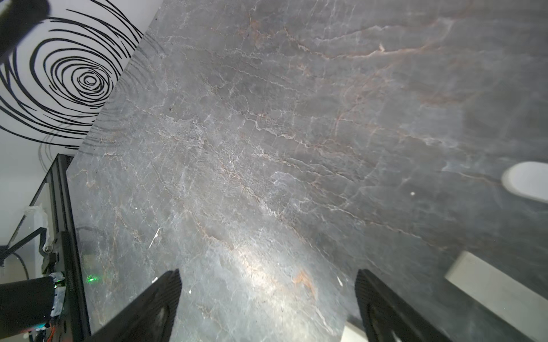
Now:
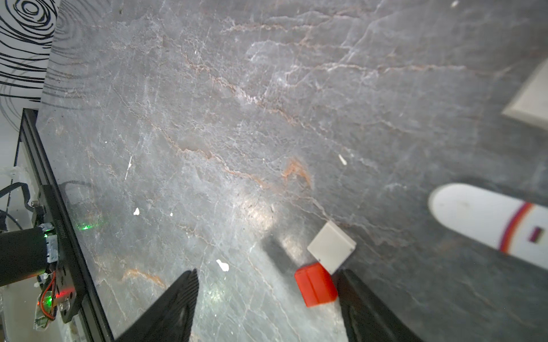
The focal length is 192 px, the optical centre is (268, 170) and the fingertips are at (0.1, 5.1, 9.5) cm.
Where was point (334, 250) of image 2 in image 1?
out of view
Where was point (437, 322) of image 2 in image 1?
out of view
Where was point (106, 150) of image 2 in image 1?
[135, 215]
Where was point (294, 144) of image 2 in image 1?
[303, 258]
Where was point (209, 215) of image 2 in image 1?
[226, 301]
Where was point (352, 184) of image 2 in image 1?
[346, 303]
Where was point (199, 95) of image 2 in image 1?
[229, 195]
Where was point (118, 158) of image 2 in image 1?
[145, 225]
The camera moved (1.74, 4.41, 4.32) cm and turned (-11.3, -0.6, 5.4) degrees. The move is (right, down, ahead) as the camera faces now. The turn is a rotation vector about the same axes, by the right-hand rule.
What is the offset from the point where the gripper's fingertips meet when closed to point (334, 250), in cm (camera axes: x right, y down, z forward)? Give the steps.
In image 1: out of view, so can't triangulate
Estimated depth ≈ 9.7 cm
Right of the camera ≈ 3.3 cm
Down from the camera ≈ 3.8 cm
Offset = (right, down, depth) − fingertips = (3.3, 3.8, 9.7) − (0.1, 5.1, 9.5) = (3.2, -1.3, 0.2) cm
Is that point where the fingertips would close? maybe
